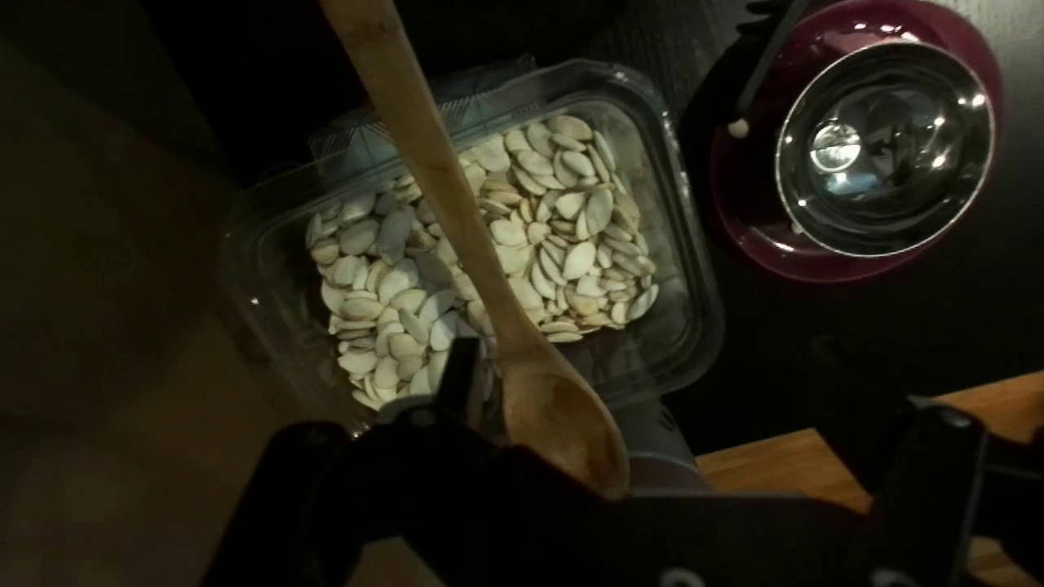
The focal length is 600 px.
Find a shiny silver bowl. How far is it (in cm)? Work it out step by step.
Position in the image: (886, 135)
Edges: (816, 76), (954, 221)
Apparent span = sqrt((954 - 816)^2 + (221 - 76)^2) = 200 px
True span: about 12.0 cm
Depth = focal length * true span / apparent span = 600 * 12.0 / 200 = 36.0 cm
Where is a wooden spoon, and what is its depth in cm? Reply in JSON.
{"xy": [556, 414], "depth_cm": 25.4}
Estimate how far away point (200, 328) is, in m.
0.342
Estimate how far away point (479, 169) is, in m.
0.273
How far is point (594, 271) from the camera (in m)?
0.278
